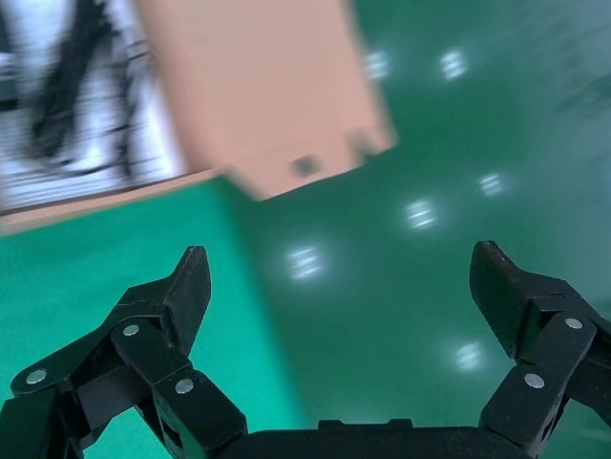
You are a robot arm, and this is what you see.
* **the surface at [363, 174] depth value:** 604 mm
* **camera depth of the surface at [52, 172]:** 353 mm
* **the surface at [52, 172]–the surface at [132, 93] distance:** 108 mm
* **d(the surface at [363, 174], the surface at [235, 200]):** 219 mm
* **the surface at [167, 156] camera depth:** 419 mm
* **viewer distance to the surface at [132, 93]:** 405 mm
